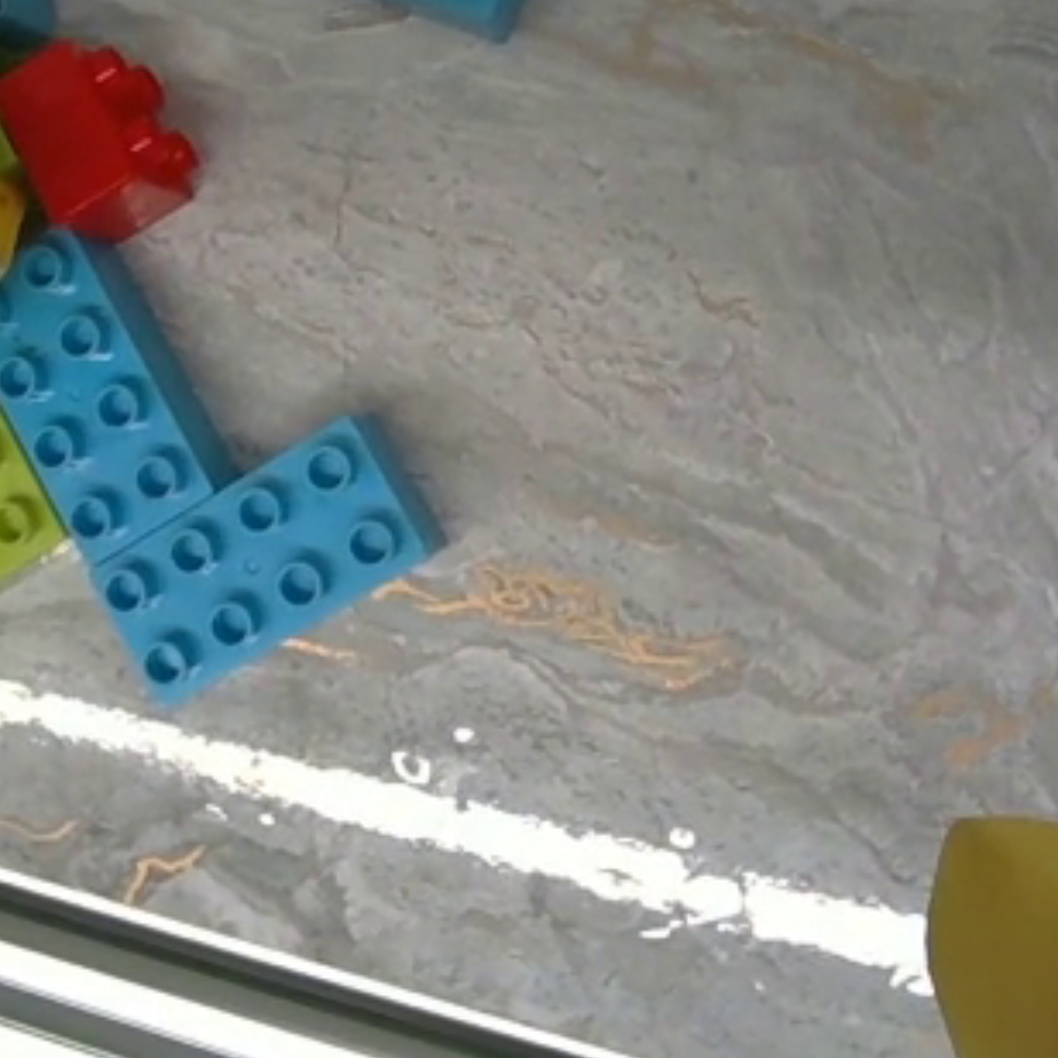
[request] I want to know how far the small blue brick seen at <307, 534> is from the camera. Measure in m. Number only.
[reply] 0.257
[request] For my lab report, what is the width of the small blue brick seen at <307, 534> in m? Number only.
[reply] 0.030
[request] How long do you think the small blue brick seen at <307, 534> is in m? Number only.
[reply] 0.064
